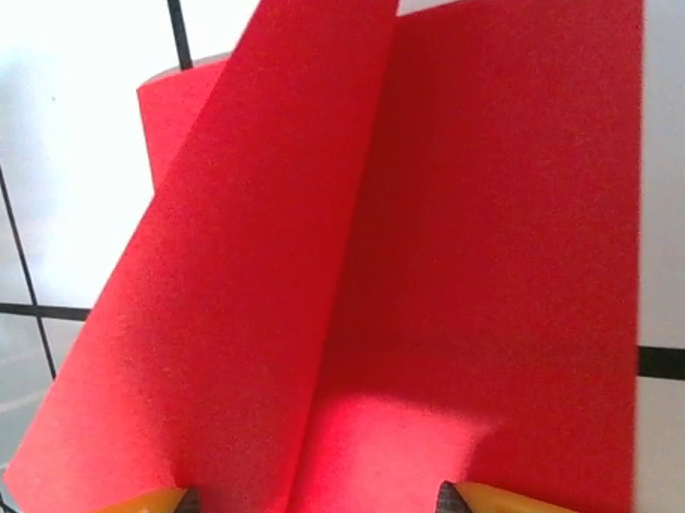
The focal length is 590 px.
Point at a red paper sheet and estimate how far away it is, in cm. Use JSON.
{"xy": [474, 350], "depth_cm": 8.5}
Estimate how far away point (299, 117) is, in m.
0.078
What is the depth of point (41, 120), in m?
0.156
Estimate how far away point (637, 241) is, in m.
0.069
